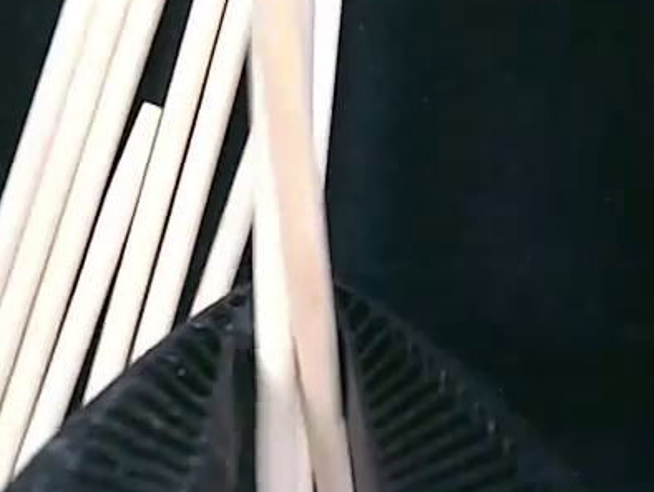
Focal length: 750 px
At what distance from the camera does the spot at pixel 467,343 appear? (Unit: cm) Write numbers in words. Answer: Sixteen centimetres.
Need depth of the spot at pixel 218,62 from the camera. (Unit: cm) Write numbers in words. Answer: Fourteen centimetres.
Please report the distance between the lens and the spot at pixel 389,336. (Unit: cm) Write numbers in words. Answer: Twelve centimetres.
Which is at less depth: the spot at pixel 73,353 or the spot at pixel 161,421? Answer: The spot at pixel 161,421.
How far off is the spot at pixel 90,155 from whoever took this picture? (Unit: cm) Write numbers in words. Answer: Fourteen centimetres.
